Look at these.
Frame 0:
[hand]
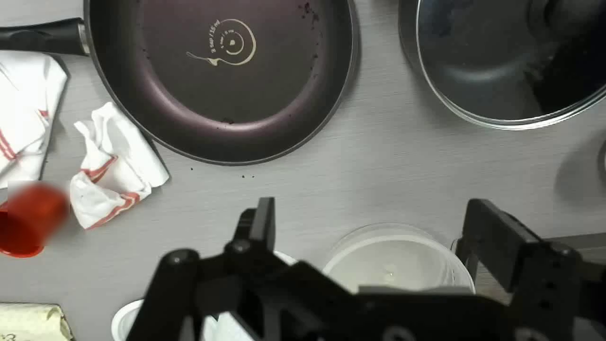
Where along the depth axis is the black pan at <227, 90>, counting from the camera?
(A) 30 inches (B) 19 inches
B

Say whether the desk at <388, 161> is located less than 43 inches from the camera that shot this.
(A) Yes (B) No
A

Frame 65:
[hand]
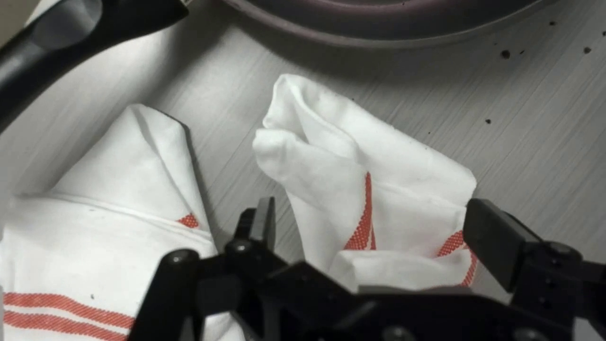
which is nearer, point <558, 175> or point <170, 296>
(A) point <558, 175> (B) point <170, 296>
B

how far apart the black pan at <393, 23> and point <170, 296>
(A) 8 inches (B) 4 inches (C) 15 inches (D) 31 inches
A

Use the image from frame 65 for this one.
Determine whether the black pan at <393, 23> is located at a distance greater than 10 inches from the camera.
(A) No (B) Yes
A

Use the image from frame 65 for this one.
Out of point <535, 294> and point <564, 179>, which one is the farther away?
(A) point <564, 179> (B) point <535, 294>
A

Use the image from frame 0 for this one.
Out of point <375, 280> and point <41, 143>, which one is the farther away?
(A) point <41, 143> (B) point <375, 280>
B

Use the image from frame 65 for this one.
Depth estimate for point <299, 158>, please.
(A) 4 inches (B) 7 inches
B

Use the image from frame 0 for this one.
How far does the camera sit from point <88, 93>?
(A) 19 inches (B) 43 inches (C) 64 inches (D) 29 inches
A

